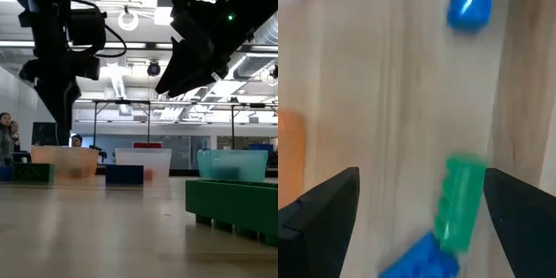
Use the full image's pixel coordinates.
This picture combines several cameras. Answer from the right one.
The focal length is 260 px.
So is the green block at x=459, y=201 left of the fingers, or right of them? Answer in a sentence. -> To grasp the green block at x=459, y=201, the jaws have to slide right.
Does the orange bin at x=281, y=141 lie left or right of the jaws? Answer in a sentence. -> To center on the orange bin at x=281, y=141, the arm must translate left.
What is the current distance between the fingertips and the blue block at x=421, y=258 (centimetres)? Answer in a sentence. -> The straight-line distance between the gripper tips and the blue block at x=421, y=258 is 12.4 centimetres.
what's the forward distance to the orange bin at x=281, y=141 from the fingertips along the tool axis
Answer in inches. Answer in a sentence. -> The along-axis distance from the fingertips to the orange bin at x=281, y=141 works out to 2.3 inches.
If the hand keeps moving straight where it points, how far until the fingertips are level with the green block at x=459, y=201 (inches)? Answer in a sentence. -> Projected onto the approach axis, the distance from the fingertips to the green block at x=459, y=201 comes to 2.6 inches.
